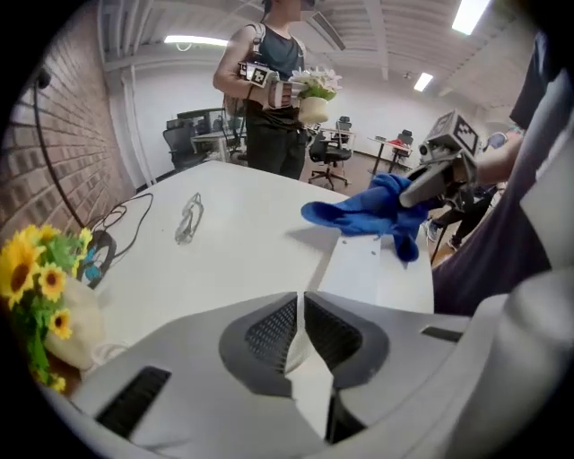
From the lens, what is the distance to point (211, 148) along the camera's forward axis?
2354 mm

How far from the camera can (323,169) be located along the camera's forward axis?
8.561 feet

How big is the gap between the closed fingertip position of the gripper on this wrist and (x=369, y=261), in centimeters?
8.5

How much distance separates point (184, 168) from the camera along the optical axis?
1.792 metres

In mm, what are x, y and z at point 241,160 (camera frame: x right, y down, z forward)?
(-826, -942, 1784)

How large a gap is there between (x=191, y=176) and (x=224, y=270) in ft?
1.431

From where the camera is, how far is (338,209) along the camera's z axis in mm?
201

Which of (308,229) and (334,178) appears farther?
(334,178)

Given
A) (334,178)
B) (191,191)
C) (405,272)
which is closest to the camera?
(405,272)

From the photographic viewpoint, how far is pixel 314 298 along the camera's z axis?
0.302 ft

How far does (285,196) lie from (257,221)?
3.82 inches

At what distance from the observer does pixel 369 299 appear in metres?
0.120

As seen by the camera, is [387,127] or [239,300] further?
[387,127]

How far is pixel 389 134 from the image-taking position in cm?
316.4

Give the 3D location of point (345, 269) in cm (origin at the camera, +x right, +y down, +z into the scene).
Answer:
(5.2, 5.0, 14.0)

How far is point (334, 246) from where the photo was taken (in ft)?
0.640

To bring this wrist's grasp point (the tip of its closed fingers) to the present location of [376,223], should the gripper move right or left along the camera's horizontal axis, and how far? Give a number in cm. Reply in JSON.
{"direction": "right", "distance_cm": 10.3}

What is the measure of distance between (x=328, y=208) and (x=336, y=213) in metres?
0.015

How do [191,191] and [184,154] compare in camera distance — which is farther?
[184,154]

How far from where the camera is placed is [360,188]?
7.014 feet

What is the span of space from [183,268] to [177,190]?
11.95 inches

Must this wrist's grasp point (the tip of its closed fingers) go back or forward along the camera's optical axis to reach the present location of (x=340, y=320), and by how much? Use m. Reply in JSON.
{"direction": "back", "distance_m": 0.047}

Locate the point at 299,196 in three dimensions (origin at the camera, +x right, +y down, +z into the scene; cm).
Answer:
(0.2, -6.1, 29.8)

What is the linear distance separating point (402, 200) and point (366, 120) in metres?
4.800

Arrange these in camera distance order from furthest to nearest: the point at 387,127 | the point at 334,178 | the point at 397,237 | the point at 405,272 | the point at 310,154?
1. the point at 387,127
2. the point at 334,178
3. the point at 310,154
4. the point at 397,237
5. the point at 405,272

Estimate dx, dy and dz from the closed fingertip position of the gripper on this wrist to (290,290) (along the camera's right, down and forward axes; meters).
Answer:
(-0.017, 0.022, 0.035)

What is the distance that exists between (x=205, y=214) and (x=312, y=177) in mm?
2302
